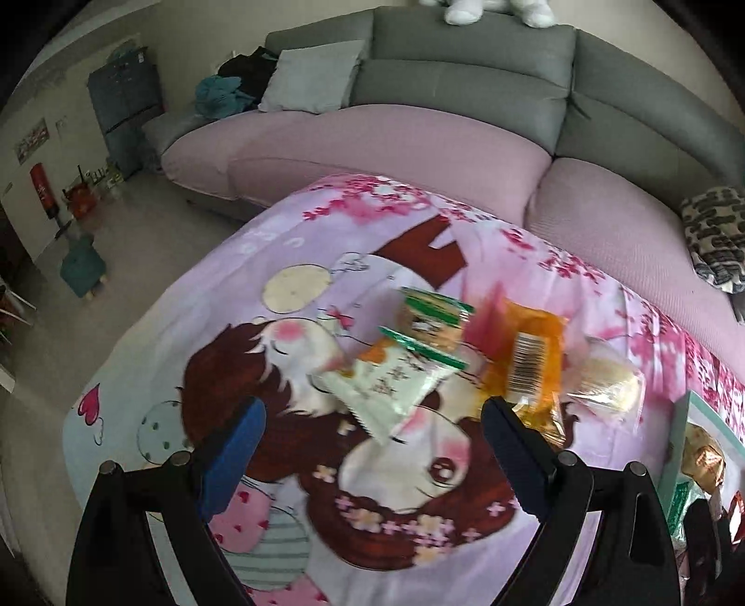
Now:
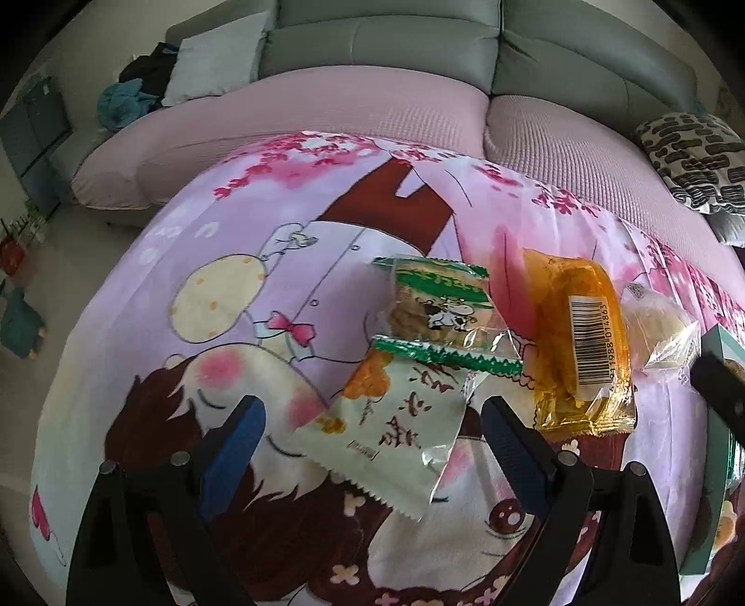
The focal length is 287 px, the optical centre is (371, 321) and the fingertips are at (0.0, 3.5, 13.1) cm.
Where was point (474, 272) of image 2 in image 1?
[462, 307]
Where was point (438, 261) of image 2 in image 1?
[439, 296]
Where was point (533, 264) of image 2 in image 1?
[510, 310]
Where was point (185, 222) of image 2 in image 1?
[278, 231]
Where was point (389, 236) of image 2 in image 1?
[416, 274]
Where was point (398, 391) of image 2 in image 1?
[390, 363]
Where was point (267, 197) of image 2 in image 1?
[341, 228]
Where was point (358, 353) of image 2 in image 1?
[375, 340]
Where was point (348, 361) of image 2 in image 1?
[368, 344]
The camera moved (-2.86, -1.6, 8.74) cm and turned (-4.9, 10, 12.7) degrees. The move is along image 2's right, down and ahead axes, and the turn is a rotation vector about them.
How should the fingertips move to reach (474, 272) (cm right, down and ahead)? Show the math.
Match in image 1: (462, 307)
Lens distortion: small
With the camera's turn undone = (462, 307) rotated by (4.9, -10, -12.7) degrees = (403, 270)
Disparity in x = 403 − 474 = -71 px
Pixels from centre = 403 − 371 = 32 px
Depth = (focal length × move right − pixels from centre × move ahead) ÷ disparity = (287 × (-2.86) − 32 × 8.74) ÷ (-71) = (-820.82 − 279.68) ÷ (-71) = -1100.5 ÷ (-71) = 15.5 cm
Right of the camera ≈ 5.9 cm
Down from the camera ≈ -2.8 cm
From the fingertips = (right, down, depth) − fingertips = (5.9, -2.8, 15.5) − (0.0, 3.5, 13.1) = (5.9, -6.3, 2.4) cm
Between the fingers? no
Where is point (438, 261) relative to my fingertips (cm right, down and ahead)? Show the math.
Match in image 1: (439, 296)
Lens distortion: small
With the camera's turn undone = (439, 296) rotated by (4.9, -10, -12.7) degrees = (379, 263)
Disparity in x = 379 − 438 = -59 px
Pixels from centre = 379 − 371 = 8 px
Depth = (focal length × move right − pixels from centre × move ahead) ÷ disparity = (287 × (-2.86) − 8 × 8.74) ÷ (-59) = (-820.82 − 69.92) ÷ (-59) = -890.74 ÷ (-59) = 15.1 cm
Right of the camera ≈ 3.7 cm
Down from the camera ≈ -3.2 cm
From the fingertips = (right, down, depth) − fingertips = (3.7, -3.2, 15.1) − (0.0, 3.5, 13.1) = (3.7, -6.7, 2.0) cm
Between the fingers? no
